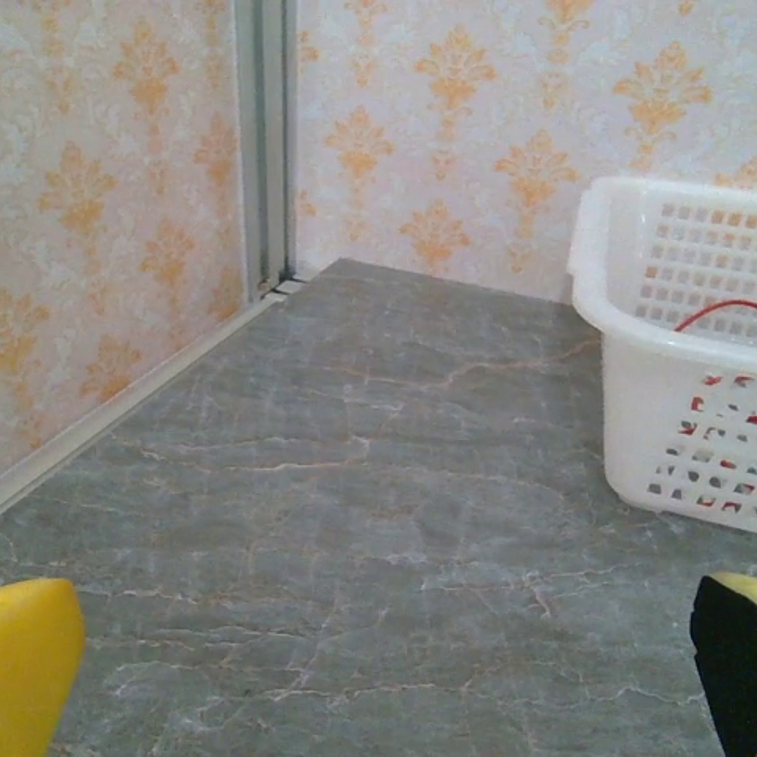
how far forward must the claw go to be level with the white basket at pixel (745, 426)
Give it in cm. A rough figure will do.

14 cm

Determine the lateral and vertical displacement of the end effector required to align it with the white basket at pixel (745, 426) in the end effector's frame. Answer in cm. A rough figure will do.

Right by 14 cm and down by 5 cm

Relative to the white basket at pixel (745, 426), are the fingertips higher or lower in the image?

Lower

